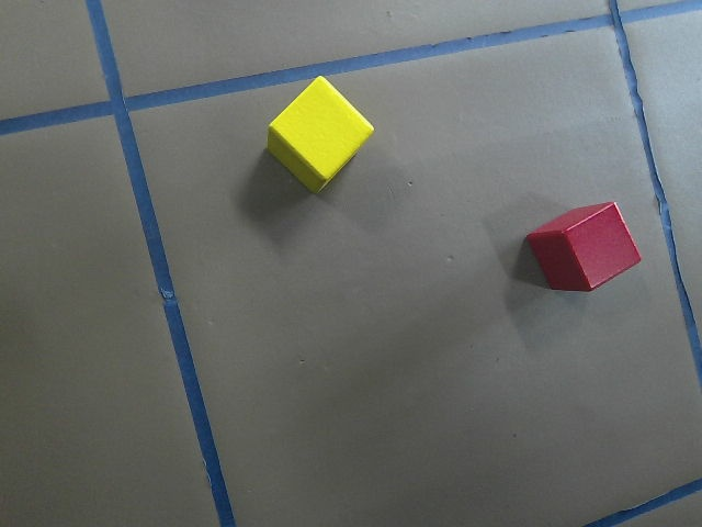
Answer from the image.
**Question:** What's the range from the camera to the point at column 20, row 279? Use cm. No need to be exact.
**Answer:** about 33 cm

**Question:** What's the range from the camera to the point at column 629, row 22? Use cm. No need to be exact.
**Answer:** about 42 cm

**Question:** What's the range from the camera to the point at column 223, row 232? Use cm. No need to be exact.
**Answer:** about 36 cm

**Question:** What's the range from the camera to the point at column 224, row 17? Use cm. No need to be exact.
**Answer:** about 36 cm

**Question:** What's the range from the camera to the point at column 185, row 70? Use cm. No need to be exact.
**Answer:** about 36 cm

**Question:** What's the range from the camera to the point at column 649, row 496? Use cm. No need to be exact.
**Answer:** about 41 cm

